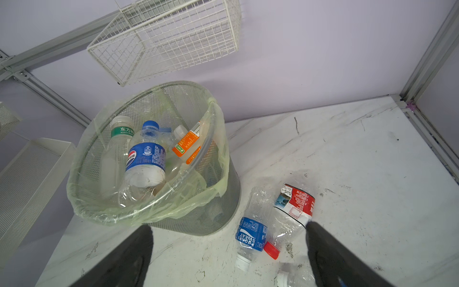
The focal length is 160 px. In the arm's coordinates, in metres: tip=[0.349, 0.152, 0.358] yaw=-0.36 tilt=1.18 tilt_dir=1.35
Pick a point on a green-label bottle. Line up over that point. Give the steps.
Green-label bottle: pixel (122, 131)
Going straight down, the gripper lands at: (277, 269)
Gap right in the image: about -0.234 m
Gap up in the image: about 0.188 m
Image right, in the arm's axes = (cos(yaw), sin(yaw)) = (cos(-0.36), sin(-0.36)) = (0.936, -0.352)
Image up, in the arm's axes = (-sin(yaw), cos(yaw)) = (0.352, 0.936)
Move = gap right * image right + gap up * image up = -0.234 * (0.936, -0.352) + 0.188 * (0.352, 0.936) = (-0.153, 0.258) m
Goal = tip + move = (0.349, 0.152) + (-0.153, 0.258) = (0.196, 0.410) m
Length of the move = sqrt((-0.153)^2 + 0.258^2) = 0.300 m
Lined up before the move (within 0.02 m)? 0.300 >= 0.02, so no
